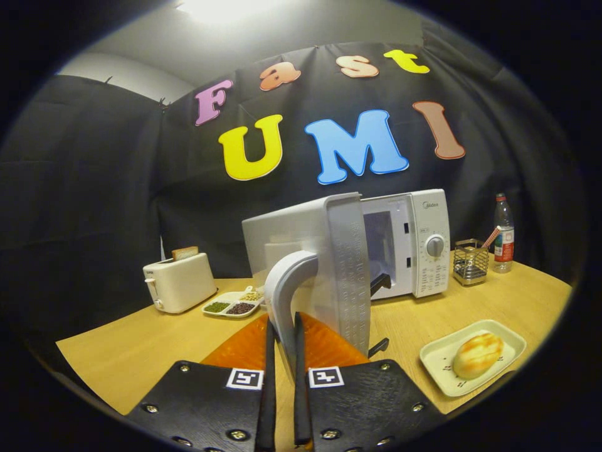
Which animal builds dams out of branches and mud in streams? Beavers build dams out of branches and mud.
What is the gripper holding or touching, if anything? The gripper appears to be at the curved white handle of the microwave door.
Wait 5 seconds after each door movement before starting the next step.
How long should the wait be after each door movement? 5 seconds
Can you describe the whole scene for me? A gripper reaches over a wooden table toward an open white microwave. A toaster, a divided dish, a wire basket, a bottle and a tray with a bread-like item are also on the table. Behind them, colourful letters hang on a black curtain.
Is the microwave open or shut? It is open.
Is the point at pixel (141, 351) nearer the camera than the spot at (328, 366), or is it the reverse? the spot at (328, 366)
